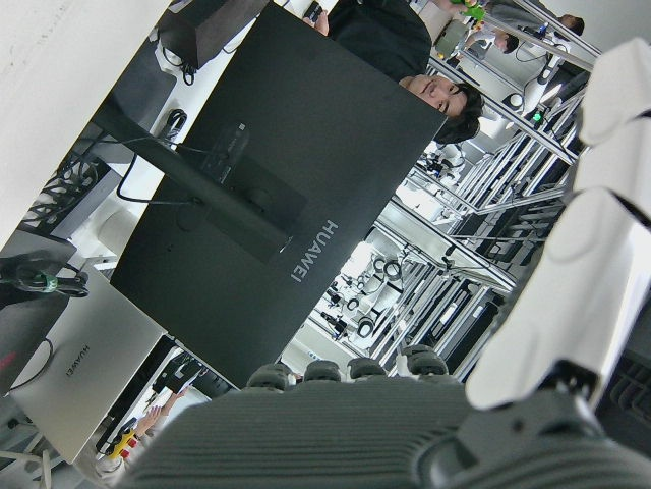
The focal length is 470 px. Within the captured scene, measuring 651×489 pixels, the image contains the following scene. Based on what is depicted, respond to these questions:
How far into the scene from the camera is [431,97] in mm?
1489

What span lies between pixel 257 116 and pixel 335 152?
0.430 ft

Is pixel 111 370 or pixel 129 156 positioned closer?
pixel 129 156

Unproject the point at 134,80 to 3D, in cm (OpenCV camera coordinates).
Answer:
(-26.3, -22.8, 64.5)

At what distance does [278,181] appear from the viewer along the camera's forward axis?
70.8cm

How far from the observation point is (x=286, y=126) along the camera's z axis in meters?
0.698

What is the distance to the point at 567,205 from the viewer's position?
0.087 metres

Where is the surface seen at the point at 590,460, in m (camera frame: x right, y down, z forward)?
(0.037, 0.030, 0.066)

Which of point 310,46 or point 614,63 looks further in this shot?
point 310,46

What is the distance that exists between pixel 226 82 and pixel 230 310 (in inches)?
13.88

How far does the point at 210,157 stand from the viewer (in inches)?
28.57

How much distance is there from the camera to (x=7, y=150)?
467mm

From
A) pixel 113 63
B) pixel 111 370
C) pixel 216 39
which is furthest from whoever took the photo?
pixel 111 370

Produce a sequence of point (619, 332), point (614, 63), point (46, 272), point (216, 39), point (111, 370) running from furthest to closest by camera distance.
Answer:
point (111, 370)
point (46, 272)
point (216, 39)
point (614, 63)
point (619, 332)

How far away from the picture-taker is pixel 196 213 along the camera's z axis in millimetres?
742

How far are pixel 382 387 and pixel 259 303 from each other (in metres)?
0.653

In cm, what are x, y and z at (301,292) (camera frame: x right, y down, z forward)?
(-3.9, 6.9, 72.2)

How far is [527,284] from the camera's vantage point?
0.276 ft

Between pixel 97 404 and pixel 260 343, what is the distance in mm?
387

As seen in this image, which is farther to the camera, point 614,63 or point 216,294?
point 216,294

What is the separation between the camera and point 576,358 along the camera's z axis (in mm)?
74

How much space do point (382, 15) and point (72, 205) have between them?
117.3cm

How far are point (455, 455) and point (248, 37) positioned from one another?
73.0 centimetres
